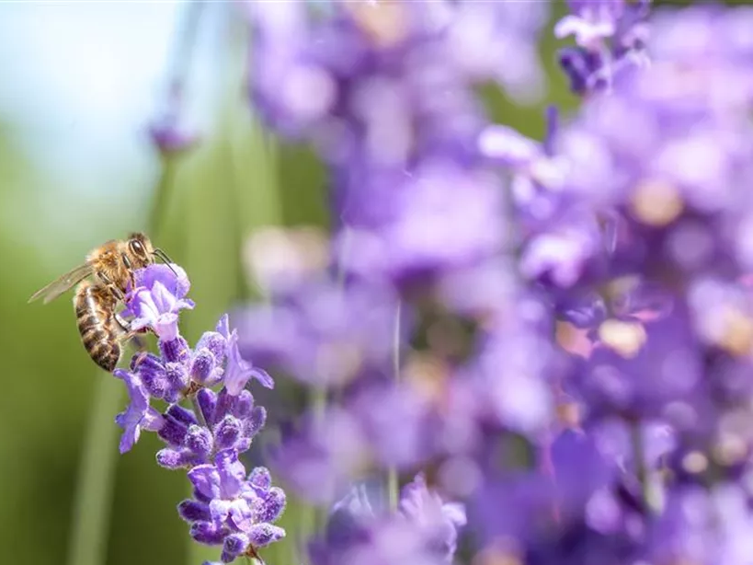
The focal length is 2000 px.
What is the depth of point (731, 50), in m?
0.11
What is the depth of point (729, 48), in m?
0.11
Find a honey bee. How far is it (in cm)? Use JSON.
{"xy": [103, 294], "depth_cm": 19.0}
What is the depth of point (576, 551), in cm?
10.6
